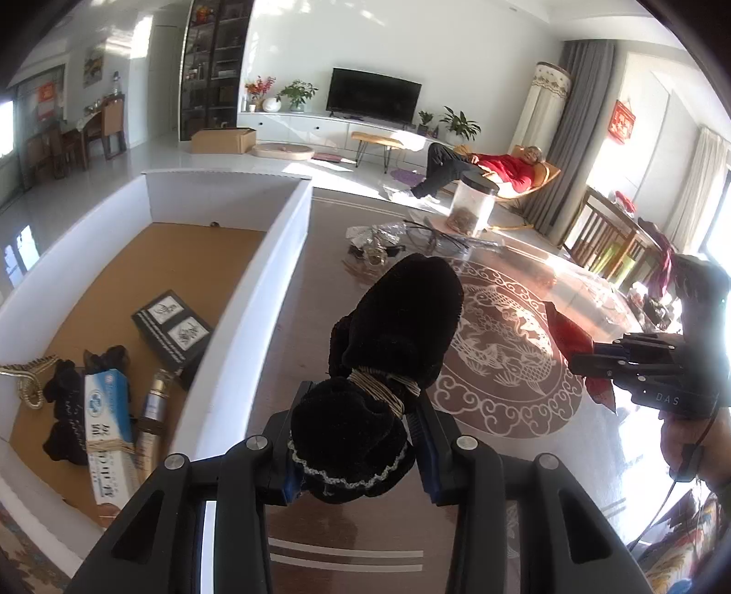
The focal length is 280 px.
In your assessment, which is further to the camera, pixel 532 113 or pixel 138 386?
pixel 532 113

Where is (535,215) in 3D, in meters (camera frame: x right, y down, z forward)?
(1.722, -0.850, 2.408)

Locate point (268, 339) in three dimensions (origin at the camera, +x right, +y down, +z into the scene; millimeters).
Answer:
(-98, 42, 270)

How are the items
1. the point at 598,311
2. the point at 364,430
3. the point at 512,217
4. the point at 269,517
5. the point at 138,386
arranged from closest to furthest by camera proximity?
the point at 364,430 < the point at 269,517 < the point at 138,386 < the point at 598,311 < the point at 512,217

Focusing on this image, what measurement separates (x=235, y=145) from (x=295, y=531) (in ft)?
9.638

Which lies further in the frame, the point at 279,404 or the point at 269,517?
the point at 279,404

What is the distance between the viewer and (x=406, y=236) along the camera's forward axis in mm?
505

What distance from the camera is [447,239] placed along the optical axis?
1.768ft

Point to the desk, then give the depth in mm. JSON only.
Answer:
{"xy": [320, 320], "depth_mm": 314}

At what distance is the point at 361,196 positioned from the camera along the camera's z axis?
60.9 cm

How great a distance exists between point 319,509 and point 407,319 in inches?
6.75

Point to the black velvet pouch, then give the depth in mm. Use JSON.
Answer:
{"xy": [389, 348], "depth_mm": 107}

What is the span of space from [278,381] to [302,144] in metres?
2.910

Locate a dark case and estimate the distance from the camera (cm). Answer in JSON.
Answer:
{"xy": [175, 332], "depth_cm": 22.4}

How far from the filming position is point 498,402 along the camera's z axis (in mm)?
277

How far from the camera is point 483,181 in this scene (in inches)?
19.57

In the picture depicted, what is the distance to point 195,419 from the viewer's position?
113 mm

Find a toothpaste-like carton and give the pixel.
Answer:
(106, 421)

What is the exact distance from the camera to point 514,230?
2.183 metres

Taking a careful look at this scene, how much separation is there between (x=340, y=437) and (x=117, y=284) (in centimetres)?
39.8

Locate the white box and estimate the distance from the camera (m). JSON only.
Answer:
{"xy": [256, 293], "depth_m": 0.194}

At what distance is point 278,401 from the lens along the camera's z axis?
0.233m
